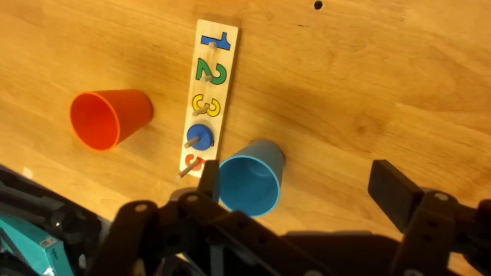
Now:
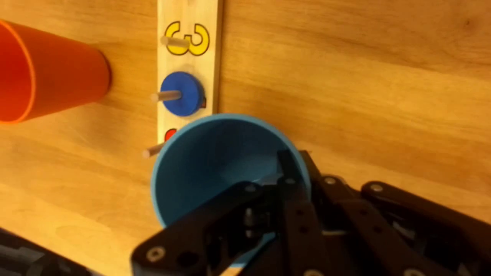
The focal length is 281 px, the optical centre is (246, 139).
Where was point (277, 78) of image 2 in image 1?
[258, 135]
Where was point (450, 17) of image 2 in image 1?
[351, 124]
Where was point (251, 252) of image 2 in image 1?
on the gripper
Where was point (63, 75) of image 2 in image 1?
[129, 121]
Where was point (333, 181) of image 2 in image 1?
on the gripper
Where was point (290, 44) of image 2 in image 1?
[267, 118]
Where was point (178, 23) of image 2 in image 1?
[201, 95]
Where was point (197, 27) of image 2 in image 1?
[213, 101]
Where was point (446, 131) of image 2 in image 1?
[344, 180]
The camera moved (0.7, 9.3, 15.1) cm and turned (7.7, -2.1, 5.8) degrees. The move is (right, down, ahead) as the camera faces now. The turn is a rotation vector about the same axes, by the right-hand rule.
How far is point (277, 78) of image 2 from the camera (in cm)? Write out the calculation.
Same point in image 1: (258, 135)
Lens distortion: small
Corrected for the turn = (258, 135) rotated by (-7.7, 2.1, -5.8) degrees = (270, 171)
Shift in y = 171 - 78 = 93 px
Pixels from centre = 171 - 139 = 32 px
Depth = (focal length × move down - pixels from centre × move ahead) / shift = (281 × 9.3 - 32 × 15.1) / 93 = (2613.3 - 483.2) / 93 = 2130.1 / 93 = 22.9 cm
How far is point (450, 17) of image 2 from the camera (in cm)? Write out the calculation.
Same point in image 1: (351, 124)
Lens distortion: small
Corrected for the turn = (351, 124) rotated by (-7.7, 2.1, -5.8) degrees = (363, 151)
Shift in y = 151 - 17 = 134 px
Pixels from centre = 151 - 139 = 12 px
Depth = (focal length × move down - pixels from centre × move ahead) / shift = (281 × 9.3 - 12 × 15.1) / 134 = (2613.3 - 181.2) / 134 = 2432.1 / 134 = 18.1 cm
